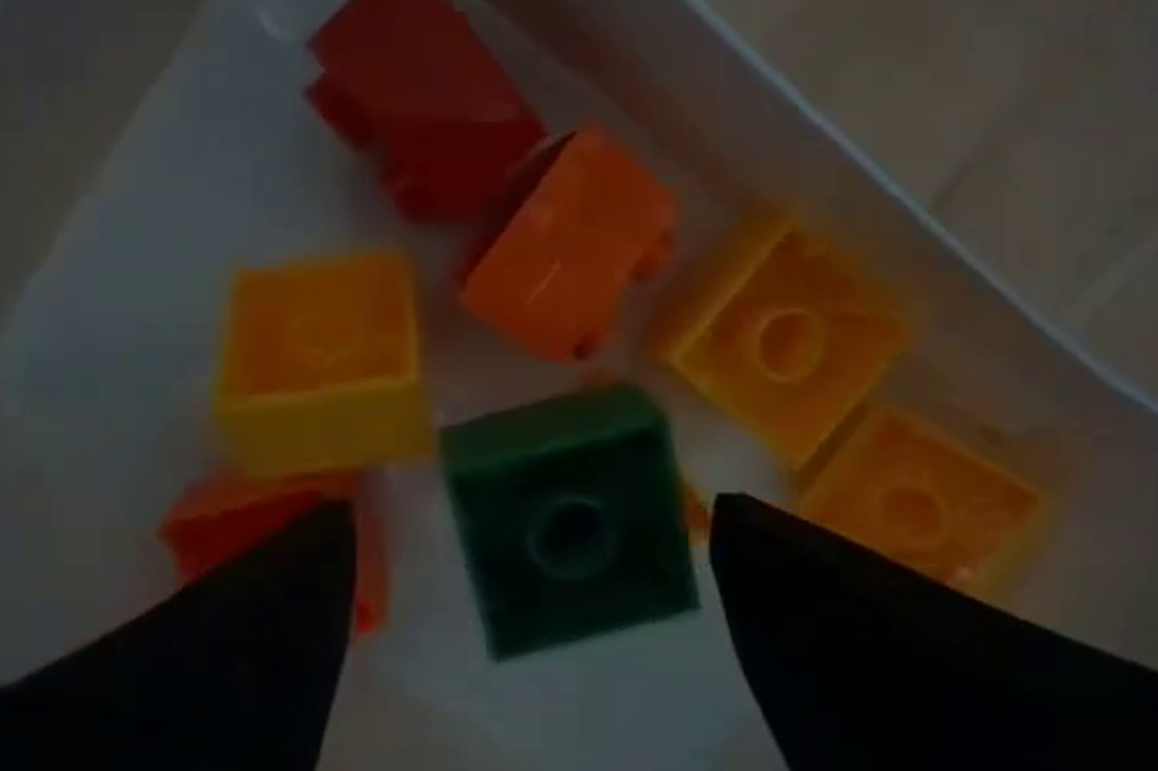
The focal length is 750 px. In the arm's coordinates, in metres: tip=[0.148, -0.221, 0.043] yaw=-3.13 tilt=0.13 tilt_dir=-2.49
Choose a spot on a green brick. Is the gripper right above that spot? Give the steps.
Green brick: pixel (565, 521)
Where the gripper would land: (535, 512)
Gap right in the image ~ 0.005 m
Gap up in the image ~ -0.003 m
Image right, in the arm's axes = (cos(yaw), sin(yaw)) = (cos(-3.13), sin(-3.13)) = (-1.000, -0.012)
Image up, in the arm's axes = (-sin(yaw), cos(yaw)) = (0.012, -1.000)
Move = gap right * image right + gap up * image up = 0.005 * (-1.000, -0.012) + (-0.003) * (0.012, -1.000) = (-0.005, 0.003) m
Target = tip + move = (0.148, -0.221) + (-0.005, 0.003) = (0.143, -0.218) m
Length of the move = sqrt((-0.005)**2 + 0.003**2) = 0.006 m
Lined up (within 0.02 m)? 0.006 < 0.02, so yes
